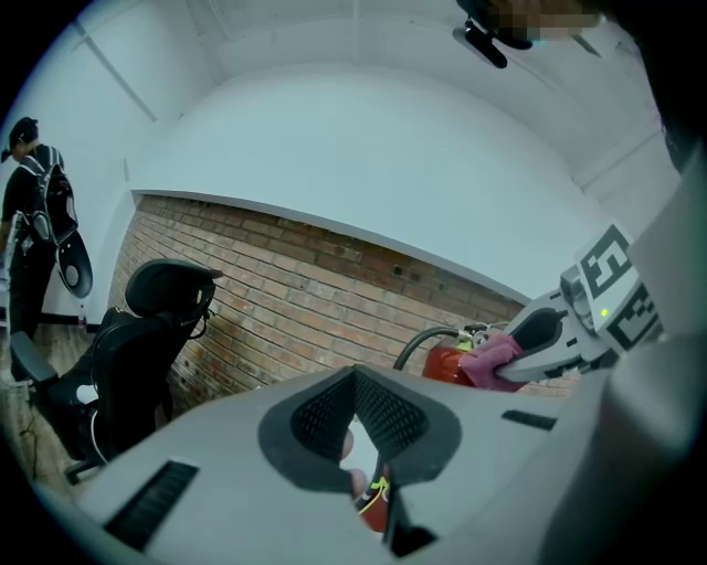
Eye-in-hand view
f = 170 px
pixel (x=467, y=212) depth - 52.4 cm
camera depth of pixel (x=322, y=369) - 58.8 cm
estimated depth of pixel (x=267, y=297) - 63.6 cm
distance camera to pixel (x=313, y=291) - 64.0 cm
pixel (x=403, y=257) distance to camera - 66.1 cm
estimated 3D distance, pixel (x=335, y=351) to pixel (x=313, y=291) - 24.4 cm
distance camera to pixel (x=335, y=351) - 60.1 cm
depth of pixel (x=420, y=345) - 60.3 cm
